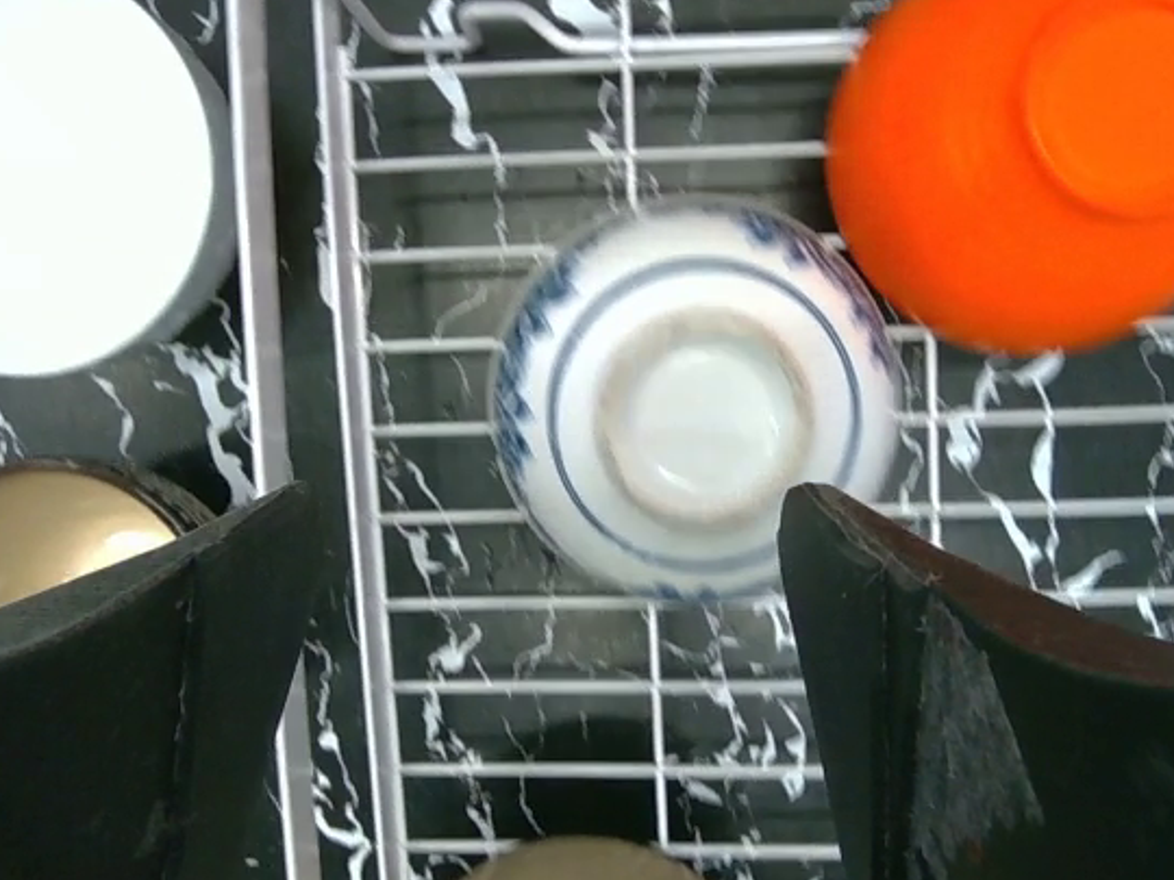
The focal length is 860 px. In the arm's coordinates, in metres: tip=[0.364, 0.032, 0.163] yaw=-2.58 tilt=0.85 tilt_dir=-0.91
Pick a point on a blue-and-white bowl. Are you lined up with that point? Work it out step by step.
Blue-and-white bowl: at (696, 396)
Going straight down, the gripper lands at: (580, 466)
Error right in the picture ≈ 0.026 m
Error up in the picture ≈ 0.015 m
Picture right, in the arm's axes = (cos(yaw), sin(yaw)) = (cos(-2.58), sin(-2.58)) = (-0.846, -0.533)
Picture up, in the arm's axes = (-sin(yaw), cos(yaw)) = (0.533, -0.846)
Move = error right · picture right + error up · picture up = 0.026 · (-0.846, -0.533) + 0.015 · (0.533, -0.846) = (-0.014, -0.027) m
Target = tip + move = (0.364, 0.032) + (-0.014, -0.027) = (0.350, 0.005) m
Length of the move = √((-0.014)² + (-0.027)²) = 0.030 m
Lined up (within 0.02 m)? 0.030 ≥ 0.02, so no
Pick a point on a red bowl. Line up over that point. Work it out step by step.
Red bowl: at (1055, 133)
Going straight down, the gripper lands at: (580, 466)
Error right in the picture ≈ 0.105 m
Error up in the picture ≈ 0.075 m
Picture right, in the arm's axes = (cos(yaw), sin(yaw)) = (cos(-2.58), sin(-2.58)) = (-0.846, -0.533)
Picture up, in the arm's axes = (-sin(yaw), cos(yaw)) = (0.533, -0.846)
Move = error right · picture right + error up · picture up = 0.105 · (-0.846, -0.533) + 0.075 · (0.533, -0.846) = (-0.049, -0.119) m
Target = tip + move = (0.364, 0.032) + (-0.049, -0.119) = (0.315, -0.087) m
Length of the move = √((-0.049)² + (-0.119)²) = 0.129 m
Lined up before moving (within 0.02 m)? 0.129 ≥ 0.02, so no
